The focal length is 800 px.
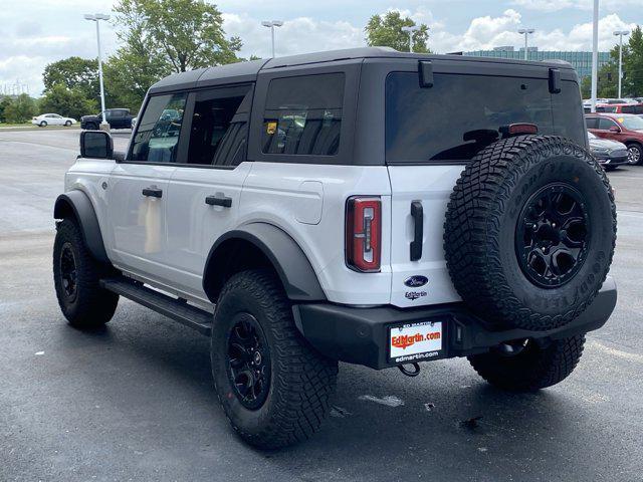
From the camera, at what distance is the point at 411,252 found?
142 inches

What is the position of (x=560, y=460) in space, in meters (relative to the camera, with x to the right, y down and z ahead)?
(1.16, 1.06, 3.86)

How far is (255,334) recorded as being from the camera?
3977mm

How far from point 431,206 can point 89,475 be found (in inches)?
79.9

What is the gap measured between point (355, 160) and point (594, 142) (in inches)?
816

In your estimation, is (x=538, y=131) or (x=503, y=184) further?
(x=538, y=131)

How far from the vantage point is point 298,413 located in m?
3.74

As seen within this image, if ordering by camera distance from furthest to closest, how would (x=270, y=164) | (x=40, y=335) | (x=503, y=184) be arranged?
(x=40, y=335), (x=270, y=164), (x=503, y=184)

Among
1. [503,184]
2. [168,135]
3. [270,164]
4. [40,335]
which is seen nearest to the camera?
[503,184]

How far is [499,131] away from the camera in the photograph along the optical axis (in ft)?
12.8

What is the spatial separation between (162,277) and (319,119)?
6.19 ft

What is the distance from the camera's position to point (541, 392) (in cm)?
488

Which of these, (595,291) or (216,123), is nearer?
(595,291)

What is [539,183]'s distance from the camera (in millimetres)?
3475

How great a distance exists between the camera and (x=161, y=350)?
19.2 ft

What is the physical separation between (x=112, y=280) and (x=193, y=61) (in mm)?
70216

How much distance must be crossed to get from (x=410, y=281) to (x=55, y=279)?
12.9ft

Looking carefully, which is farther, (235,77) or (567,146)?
(235,77)

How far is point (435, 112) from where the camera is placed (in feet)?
12.4

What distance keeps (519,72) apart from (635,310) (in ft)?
11.8

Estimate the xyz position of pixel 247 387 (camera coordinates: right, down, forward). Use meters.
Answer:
(-0.38, 0.74, 4.04)

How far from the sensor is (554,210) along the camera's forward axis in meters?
3.59

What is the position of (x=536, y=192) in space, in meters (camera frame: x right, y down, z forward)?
(0.94, -0.21, 3.48)
